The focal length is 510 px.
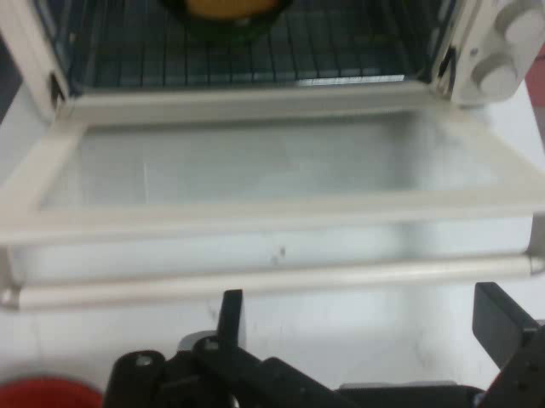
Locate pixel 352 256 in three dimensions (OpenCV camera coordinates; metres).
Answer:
(0.075, 0.050, 0.485)

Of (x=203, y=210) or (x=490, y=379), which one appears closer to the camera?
(x=203, y=210)

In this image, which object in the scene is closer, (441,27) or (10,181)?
(10,181)

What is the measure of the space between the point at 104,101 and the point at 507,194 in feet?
1.284

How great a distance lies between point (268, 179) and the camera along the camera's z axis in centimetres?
53.4

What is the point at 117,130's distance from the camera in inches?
22.24

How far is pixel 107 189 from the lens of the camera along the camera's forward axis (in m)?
0.522

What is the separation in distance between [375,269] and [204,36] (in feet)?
1.073

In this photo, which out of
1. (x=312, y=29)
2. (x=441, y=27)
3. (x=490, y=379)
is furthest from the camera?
(x=312, y=29)

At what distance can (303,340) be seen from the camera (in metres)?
0.438

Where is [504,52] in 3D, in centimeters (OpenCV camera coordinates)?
(22.5, -14.8, 50.6)

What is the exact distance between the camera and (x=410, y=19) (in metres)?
0.589

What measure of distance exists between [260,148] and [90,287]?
27.2 centimetres

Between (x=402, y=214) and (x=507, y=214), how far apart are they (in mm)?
74

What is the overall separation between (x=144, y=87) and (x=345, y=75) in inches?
8.64

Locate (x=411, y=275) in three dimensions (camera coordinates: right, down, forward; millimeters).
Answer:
(92, 48, 344)

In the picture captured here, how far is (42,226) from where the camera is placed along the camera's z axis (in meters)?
0.325

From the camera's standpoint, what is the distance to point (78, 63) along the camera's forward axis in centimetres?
53.8

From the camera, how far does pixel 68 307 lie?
0.332 m

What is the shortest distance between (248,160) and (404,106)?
0.572 feet

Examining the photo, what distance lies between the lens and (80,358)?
1.394 feet

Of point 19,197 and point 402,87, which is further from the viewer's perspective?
point 402,87

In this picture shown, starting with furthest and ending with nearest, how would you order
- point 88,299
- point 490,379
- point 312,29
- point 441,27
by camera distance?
point 312,29 > point 441,27 > point 490,379 > point 88,299
